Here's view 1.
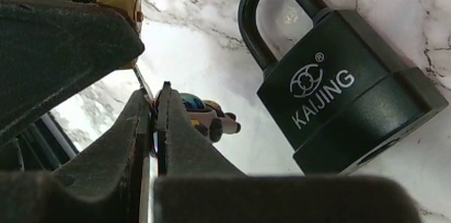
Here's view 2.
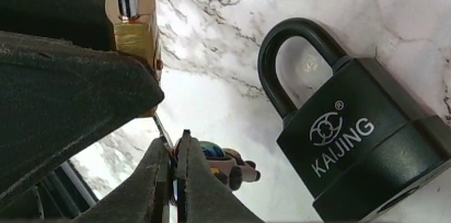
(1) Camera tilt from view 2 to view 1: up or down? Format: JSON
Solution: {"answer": "down"}
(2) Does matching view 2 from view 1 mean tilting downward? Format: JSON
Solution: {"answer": "no"}
